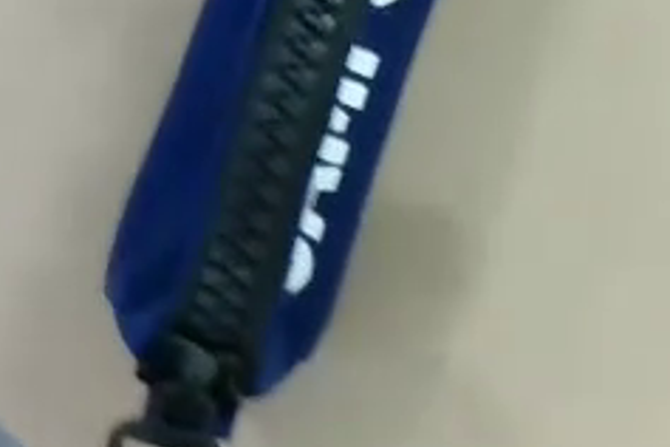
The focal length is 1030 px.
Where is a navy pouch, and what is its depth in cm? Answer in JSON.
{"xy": [238, 230], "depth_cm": 28.0}
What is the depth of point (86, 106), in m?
0.369
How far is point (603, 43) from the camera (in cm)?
36.4
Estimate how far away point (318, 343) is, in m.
0.370
